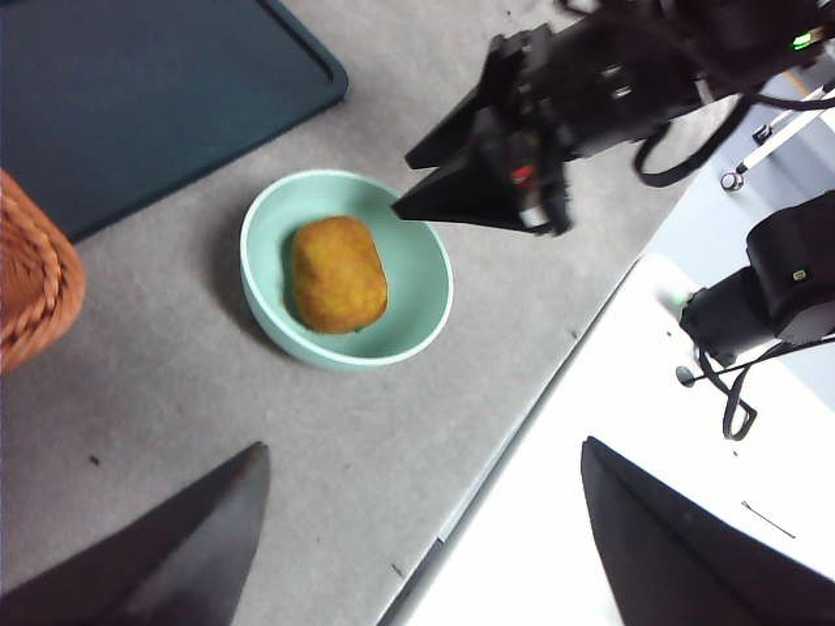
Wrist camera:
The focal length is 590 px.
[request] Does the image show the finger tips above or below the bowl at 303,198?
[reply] below
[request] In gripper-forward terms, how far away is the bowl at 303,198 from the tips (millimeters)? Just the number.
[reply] 243
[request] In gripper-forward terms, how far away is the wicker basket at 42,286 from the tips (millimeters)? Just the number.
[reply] 125
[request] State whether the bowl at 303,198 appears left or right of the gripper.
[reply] left
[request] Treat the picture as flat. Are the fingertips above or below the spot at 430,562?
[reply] above
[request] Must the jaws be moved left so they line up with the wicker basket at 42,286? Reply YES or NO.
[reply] YES
